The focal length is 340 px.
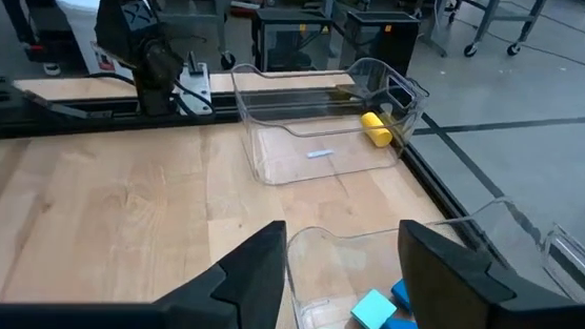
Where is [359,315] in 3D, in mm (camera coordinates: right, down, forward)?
(62, 141, 308)

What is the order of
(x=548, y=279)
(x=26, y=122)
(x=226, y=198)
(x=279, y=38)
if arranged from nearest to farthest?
(x=548, y=279)
(x=226, y=198)
(x=26, y=122)
(x=279, y=38)

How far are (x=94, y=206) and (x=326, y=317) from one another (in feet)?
1.003

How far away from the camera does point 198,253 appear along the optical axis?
1.237ft

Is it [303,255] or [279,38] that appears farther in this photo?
[279,38]

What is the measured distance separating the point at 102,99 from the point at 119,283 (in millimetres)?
353

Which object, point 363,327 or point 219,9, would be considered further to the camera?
point 219,9

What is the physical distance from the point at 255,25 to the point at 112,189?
6.747 feet

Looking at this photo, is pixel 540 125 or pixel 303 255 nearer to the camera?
pixel 303 255

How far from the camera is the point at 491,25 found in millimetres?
3825

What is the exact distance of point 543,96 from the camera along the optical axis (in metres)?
2.801

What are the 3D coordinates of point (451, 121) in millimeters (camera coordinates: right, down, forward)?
(1125, -303, 2357)

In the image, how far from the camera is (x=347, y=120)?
2.018 ft

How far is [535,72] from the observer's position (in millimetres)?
3213

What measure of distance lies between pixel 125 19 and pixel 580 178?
2.464 m

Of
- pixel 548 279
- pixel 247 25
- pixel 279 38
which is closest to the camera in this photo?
pixel 548 279

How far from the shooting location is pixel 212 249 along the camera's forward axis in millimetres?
382

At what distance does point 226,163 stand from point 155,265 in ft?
0.596

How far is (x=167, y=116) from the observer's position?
21.90 inches

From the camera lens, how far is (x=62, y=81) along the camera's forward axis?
0.651 meters

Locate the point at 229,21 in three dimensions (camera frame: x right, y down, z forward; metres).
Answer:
(-0.626, -1.437, 3.515)

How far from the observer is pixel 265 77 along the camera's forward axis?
69.4 centimetres

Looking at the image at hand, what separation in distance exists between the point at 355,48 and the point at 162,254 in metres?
2.284
